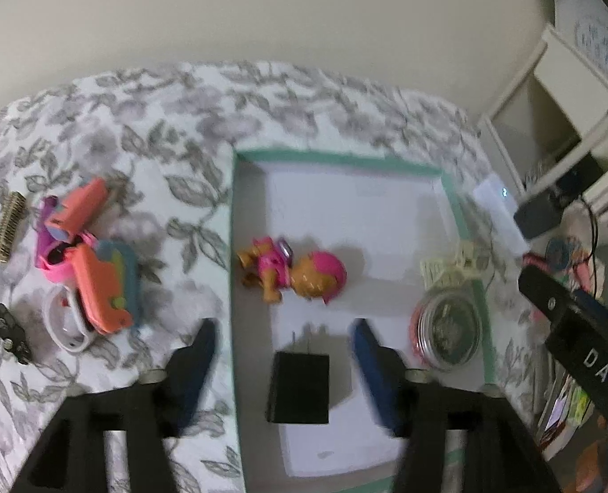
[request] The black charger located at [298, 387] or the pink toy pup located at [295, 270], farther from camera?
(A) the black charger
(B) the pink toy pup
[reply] (B) the pink toy pup
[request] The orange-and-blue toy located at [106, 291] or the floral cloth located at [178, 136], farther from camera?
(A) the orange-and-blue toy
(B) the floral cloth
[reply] (B) the floral cloth
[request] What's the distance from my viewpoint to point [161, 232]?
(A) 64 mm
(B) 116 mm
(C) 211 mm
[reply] (C) 211 mm
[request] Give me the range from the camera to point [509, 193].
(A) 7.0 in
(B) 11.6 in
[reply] (B) 11.6 in
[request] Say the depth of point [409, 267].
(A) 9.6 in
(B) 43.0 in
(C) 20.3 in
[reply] (A) 9.6 in
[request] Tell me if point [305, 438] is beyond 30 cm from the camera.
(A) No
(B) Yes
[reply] (A) No
